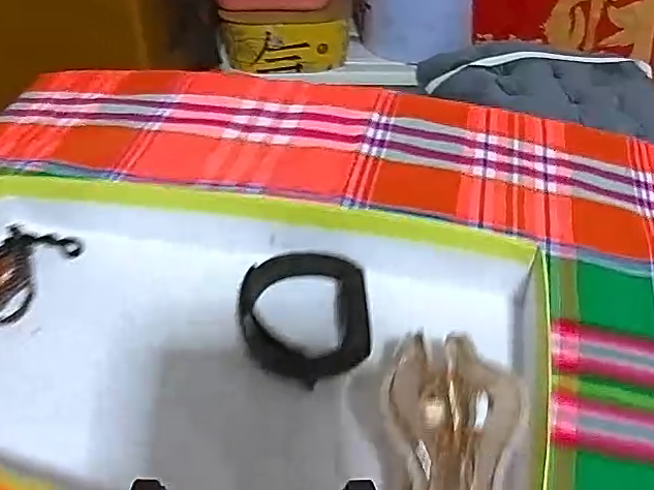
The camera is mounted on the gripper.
Is the black wristband narrower than 12 cm or not?
Options: No | Yes
Answer:
Yes
To get to the black wristband in this view, which way must the white tray at (123, 377) slide, left or right?
Options: right | left
Answer:
right
